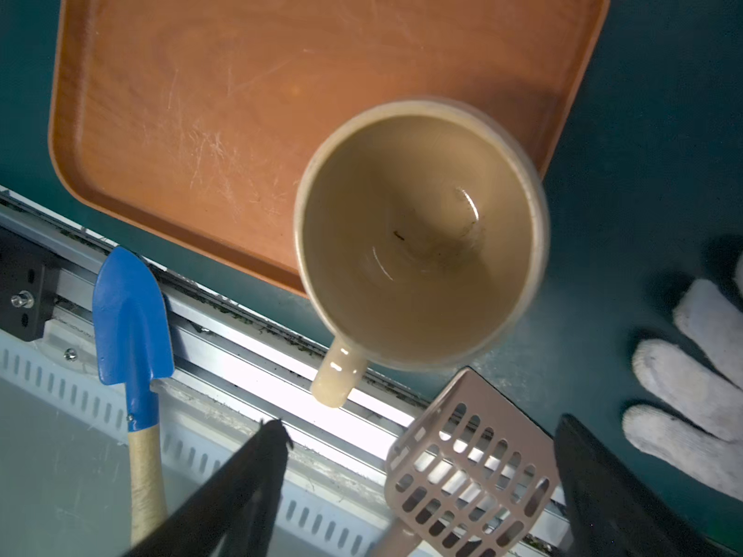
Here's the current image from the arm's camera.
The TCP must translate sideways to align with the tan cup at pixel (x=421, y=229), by seven millimetres to the right.
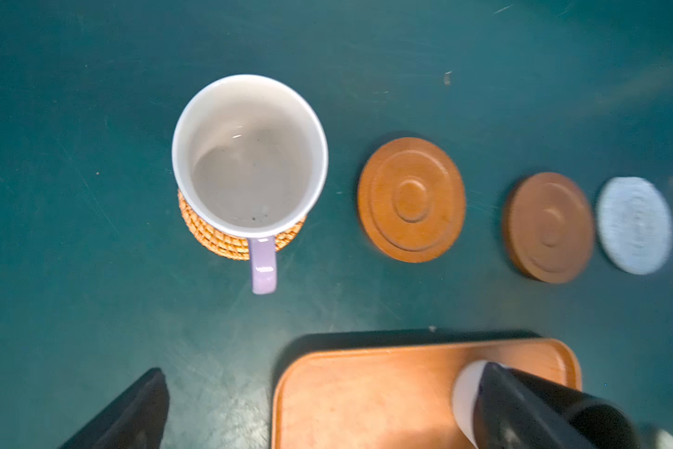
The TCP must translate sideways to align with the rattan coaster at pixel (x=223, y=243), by seventy-seven millimetres to the left.
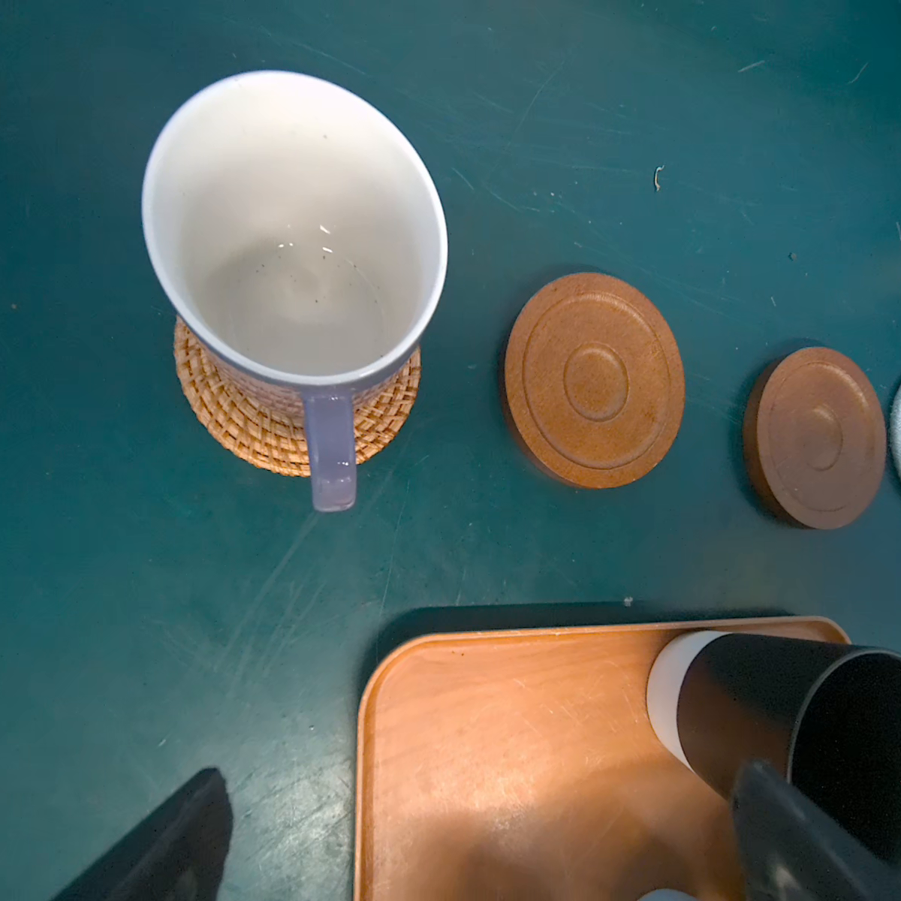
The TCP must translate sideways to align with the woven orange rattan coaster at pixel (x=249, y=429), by ninety-nine millimetres to the left.
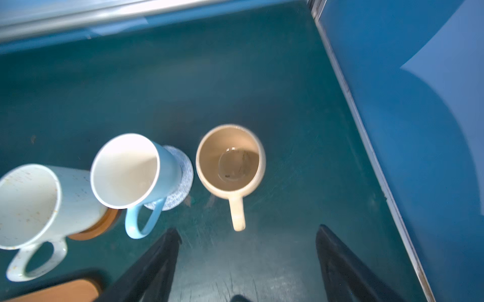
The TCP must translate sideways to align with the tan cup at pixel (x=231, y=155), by nineteen millimetres to the left.
